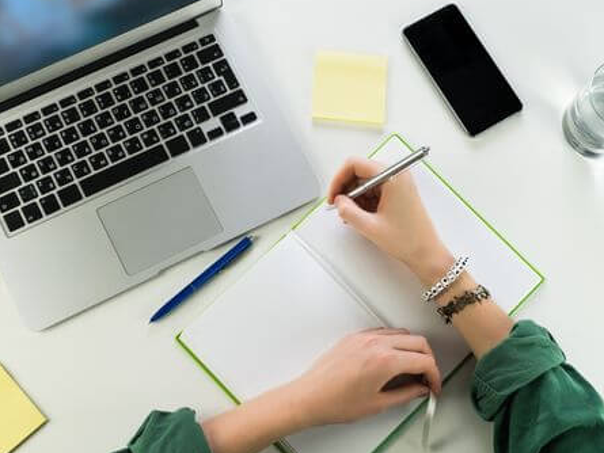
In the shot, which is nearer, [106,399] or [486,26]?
[106,399]

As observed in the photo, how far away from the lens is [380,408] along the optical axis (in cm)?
72

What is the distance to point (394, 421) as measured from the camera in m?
0.74

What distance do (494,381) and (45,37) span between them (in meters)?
0.59

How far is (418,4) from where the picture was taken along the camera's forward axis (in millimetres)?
916

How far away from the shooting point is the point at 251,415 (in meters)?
0.72

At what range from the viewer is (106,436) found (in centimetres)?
76

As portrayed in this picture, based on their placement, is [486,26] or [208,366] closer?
[208,366]

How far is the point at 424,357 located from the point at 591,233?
0.90 feet

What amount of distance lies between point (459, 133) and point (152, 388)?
464mm

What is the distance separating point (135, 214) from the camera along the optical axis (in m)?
0.80

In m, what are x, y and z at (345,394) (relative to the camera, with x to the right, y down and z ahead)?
(0.04, 0.17, 0.71)

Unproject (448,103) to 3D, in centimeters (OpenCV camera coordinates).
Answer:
(18, -15, 87)

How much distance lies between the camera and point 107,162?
80 cm

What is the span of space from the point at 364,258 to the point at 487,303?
14 cm

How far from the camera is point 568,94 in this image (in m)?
0.89

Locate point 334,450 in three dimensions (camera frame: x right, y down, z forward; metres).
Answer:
(0.03, 0.23, 0.73)

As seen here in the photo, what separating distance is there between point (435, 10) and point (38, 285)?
59 centimetres

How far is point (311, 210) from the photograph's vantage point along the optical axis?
0.82m

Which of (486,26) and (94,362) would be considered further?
(486,26)

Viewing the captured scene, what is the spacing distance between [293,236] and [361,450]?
0.24 meters
